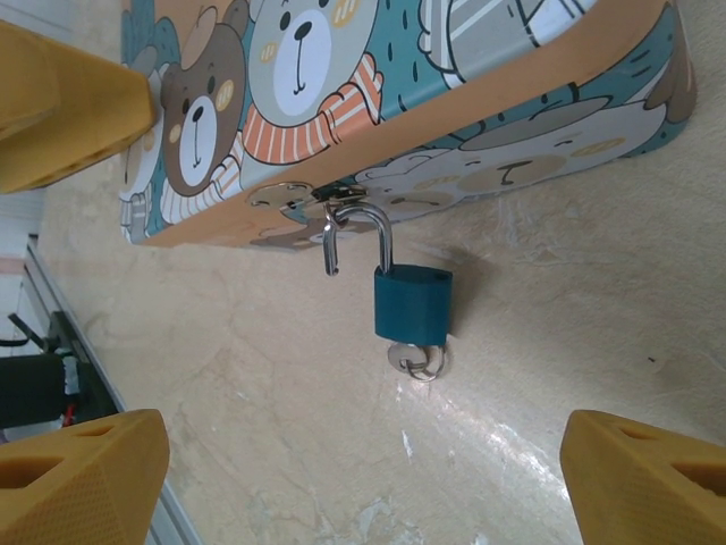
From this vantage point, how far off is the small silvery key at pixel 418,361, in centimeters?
15.8 centimeters

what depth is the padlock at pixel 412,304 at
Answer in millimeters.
136 millimeters

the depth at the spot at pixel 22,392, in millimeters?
376 millimeters

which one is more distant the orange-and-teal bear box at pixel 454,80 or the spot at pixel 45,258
the spot at pixel 45,258

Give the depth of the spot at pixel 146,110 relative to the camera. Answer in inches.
5.8 inches

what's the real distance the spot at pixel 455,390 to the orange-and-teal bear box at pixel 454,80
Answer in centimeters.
10.7 centimeters

